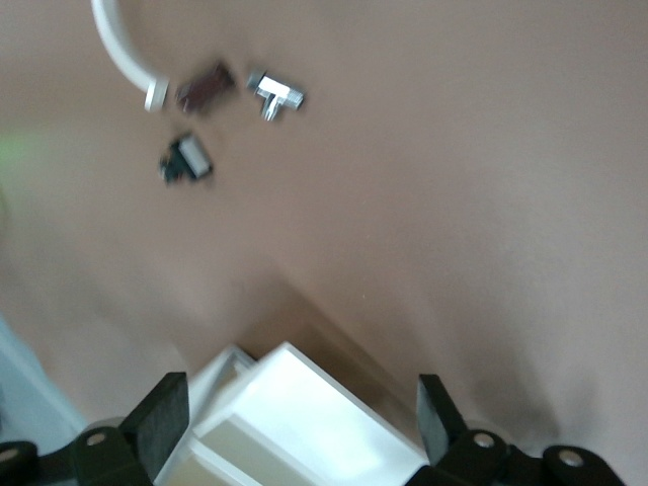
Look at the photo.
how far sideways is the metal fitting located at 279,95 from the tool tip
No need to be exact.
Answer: Left: 0.04 meters
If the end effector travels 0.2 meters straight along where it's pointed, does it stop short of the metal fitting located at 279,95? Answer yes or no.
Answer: Yes
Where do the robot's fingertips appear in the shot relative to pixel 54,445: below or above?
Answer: Above
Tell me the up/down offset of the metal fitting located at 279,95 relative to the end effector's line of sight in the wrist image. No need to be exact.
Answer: Up: 0.19 meters
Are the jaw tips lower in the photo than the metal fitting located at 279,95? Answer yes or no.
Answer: Yes
